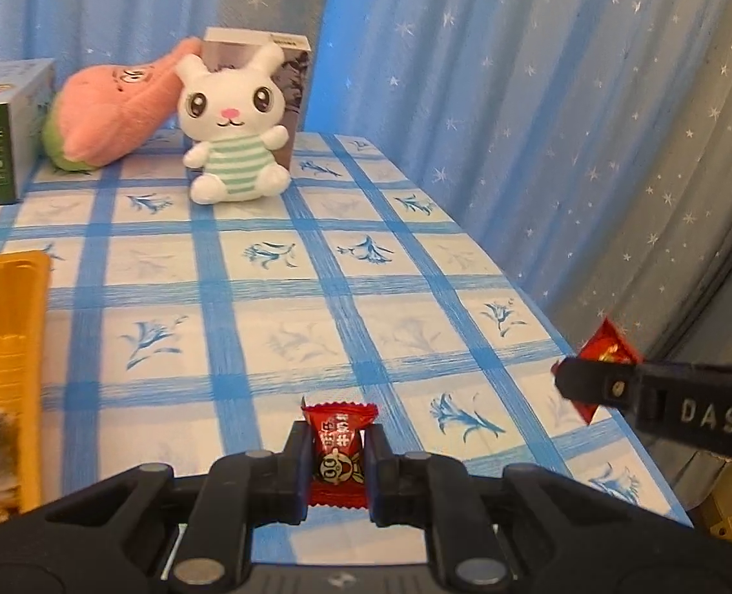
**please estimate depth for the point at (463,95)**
Estimated at 821 mm.

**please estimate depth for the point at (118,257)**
Estimated at 430 mm.

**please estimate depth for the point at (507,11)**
Estimated at 724 mm.

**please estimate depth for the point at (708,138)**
Estimated at 910 mm.

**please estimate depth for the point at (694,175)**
Estimated at 970 mm.

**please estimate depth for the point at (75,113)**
Estimated at 484 mm.

